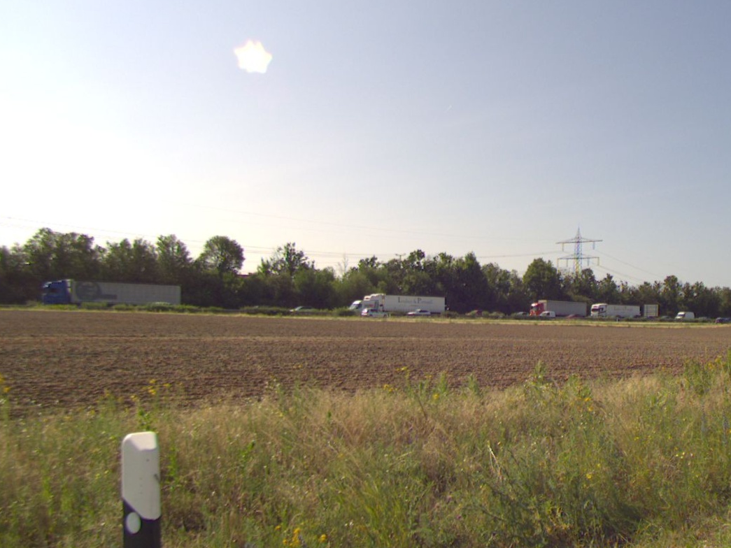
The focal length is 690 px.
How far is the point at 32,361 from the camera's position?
1384 centimetres

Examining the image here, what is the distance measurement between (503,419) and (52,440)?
153 inches

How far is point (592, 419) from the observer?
22.5ft

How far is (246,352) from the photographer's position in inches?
675

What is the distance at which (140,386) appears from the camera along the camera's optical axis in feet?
35.2

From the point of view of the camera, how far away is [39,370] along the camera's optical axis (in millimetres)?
12422

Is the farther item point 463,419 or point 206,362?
point 206,362

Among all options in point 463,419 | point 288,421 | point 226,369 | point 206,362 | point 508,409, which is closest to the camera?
point 288,421

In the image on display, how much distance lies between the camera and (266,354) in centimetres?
1670

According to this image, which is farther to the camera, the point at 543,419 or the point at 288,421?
the point at 543,419

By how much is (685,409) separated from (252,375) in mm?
7324

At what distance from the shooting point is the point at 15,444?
5509 mm

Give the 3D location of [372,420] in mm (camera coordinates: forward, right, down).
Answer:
(6348, 75, 1288)

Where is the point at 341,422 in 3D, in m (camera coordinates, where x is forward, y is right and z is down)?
(6.45, -0.21, 1.32)

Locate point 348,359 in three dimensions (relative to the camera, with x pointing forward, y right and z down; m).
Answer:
(15.82, -0.34, 1.86)

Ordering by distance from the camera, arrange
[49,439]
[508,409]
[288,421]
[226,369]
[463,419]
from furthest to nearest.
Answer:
[226,369], [508,409], [463,419], [288,421], [49,439]

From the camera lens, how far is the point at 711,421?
7223mm

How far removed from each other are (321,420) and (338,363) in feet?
27.5

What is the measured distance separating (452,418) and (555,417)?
3.40 feet

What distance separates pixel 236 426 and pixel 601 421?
11.6ft

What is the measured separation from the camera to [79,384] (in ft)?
35.5

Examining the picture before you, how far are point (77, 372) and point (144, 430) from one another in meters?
7.25
